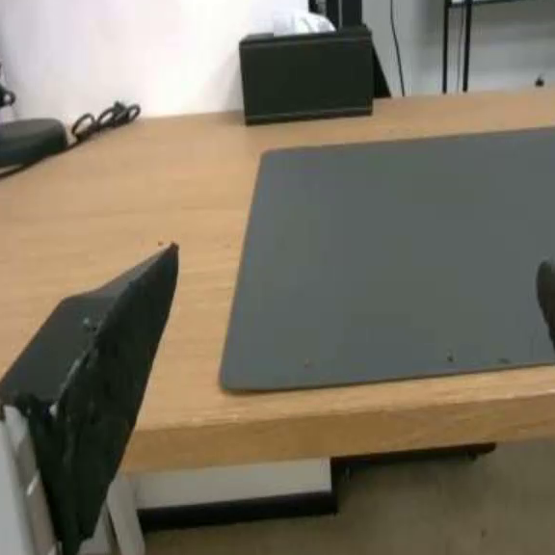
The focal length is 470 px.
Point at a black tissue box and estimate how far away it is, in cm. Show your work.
Pixel: (315, 74)
Endpoints: (242, 80), (372, 69)
Size in the image = √((372 - 242)² + (80 - 69)²) = 130 px
Real size ≈ 19.7 cm
Depth = focal length · real size / size in the image = 470 · 19.7 / 130 = 71.2 cm
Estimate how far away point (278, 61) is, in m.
0.700
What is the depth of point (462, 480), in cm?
123.5
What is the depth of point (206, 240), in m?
0.403
